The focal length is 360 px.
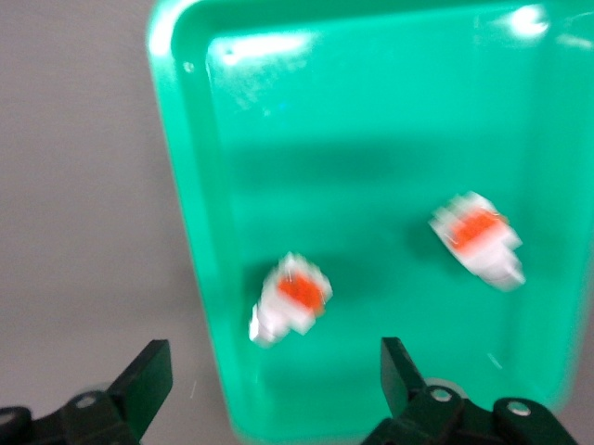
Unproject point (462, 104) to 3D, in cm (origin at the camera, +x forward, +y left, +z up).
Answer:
(23.3, -10.6, 8.0)

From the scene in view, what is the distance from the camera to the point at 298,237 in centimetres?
26.2

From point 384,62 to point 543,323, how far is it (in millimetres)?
225

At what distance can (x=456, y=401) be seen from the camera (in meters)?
0.102

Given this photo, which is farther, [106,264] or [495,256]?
[106,264]

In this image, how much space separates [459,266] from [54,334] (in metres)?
0.324

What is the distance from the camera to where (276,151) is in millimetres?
240

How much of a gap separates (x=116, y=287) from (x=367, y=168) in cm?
20.6

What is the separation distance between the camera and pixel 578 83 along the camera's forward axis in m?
0.214

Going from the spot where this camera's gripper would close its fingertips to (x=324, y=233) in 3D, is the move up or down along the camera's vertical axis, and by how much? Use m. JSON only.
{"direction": "up", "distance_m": 0.057}

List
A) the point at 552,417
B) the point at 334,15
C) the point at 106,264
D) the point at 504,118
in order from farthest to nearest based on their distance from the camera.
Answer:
the point at 106,264 > the point at 504,118 > the point at 334,15 > the point at 552,417

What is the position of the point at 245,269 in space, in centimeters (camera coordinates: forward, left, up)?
(26.8, 4.0, -3.2)

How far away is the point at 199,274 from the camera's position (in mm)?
240

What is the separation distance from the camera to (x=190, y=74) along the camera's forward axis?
20.8 centimetres

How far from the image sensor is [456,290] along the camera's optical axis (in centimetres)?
28.1

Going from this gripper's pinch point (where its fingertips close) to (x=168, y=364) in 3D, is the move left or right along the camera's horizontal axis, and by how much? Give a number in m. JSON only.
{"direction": "left", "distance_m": 0.044}

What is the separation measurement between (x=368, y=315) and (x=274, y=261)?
88mm

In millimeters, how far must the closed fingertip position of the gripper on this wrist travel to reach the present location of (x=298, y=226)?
114

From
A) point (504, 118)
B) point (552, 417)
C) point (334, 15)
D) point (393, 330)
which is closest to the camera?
point (552, 417)

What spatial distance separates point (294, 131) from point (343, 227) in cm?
7.7

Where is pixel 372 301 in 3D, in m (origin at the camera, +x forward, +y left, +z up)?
(0.283, -0.057, -0.059)

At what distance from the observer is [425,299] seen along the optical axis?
0.284 meters

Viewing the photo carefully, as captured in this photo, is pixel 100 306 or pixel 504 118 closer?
pixel 504 118

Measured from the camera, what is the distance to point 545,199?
0.249 m

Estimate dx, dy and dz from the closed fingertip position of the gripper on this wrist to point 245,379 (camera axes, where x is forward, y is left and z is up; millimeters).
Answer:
(116, 32, -58)

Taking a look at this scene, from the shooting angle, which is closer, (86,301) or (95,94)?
(95,94)

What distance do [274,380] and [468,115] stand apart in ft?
0.830
